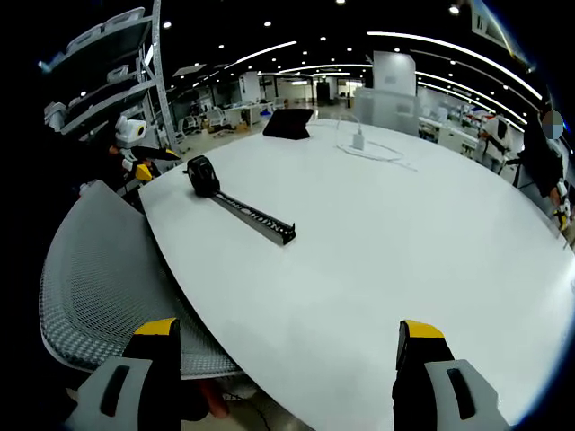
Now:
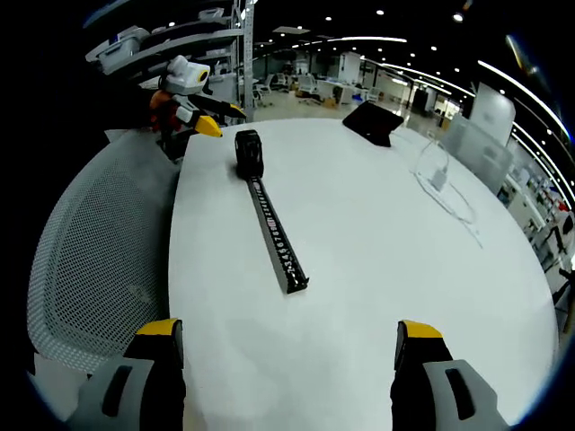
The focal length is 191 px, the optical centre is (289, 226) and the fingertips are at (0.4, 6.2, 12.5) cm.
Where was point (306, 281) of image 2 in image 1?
[293, 229]
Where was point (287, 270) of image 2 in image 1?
[276, 229]
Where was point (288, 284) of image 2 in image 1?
[282, 236]
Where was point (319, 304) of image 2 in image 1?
[310, 248]
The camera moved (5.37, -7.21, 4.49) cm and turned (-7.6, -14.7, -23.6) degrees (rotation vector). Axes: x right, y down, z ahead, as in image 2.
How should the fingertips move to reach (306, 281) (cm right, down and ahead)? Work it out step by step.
In image 1: (293, 229)
Lens distortion: small
With the camera's turn undone = (293, 229) rotated by (7.6, 14.7, 23.6) degrees = (346, 216)
Disparity in y = 216 - 281 = -65 px
Pixels from centre = 216 - 226 = -10 px
Depth = (focal length * move down - pixels from centre * move ahead) / disparity = (191 * (-7.21) - (-10) * 4.49) / (-65) = (-1377.11 - (-44.9)) / (-65) = -1332.21 / (-65) = 20.5 cm
Right of the camera ≈ 1.9 cm
Down from the camera ≈ 6.1 cm
Offset = (right, down, depth) - fingertips = (1.9, 6.1, 20.5) - (0.4, 6.2, 12.5) = (1.5, -0.1, 8.0) cm
If I closed now, would that point be between the fingertips? no
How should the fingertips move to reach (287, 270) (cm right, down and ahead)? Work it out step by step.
In image 1: (276, 229)
Lens distortion: small
With the camera's turn undone = (276, 229) rotated by (7.6, 14.7, 23.6) degrees = (329, 209)
Disparity in y = 209 - 270 = -61 px
Pixels from centre = 209 - 226 = -17 px
Depth = (focal length * move down - pixels from centre * move ahead) / disparity = (191 * (-7.21) - (-17) * 4.49) / (-61) = (-1377.11 - (-76.33)) / (-61) = -1300.78 / (-61) = 21.3 cm
Right of the camera = (x - centre x) * depth / focal length = (287 - 289) * 21.3 / 191 = -0.2 cm
Down from the camera = (y - centre y) * depth / focal length = (270 - 226) * 21.3 / 191 = 4.9 cm
Offset = (right, down, depth) - fingertips = (-0.2, 4.9, 21.3) - (0.4, 6.2, 12.5) = (-0.6, -1.3, 8.8) cm
If I closed now, would that point be between the fingertips? no
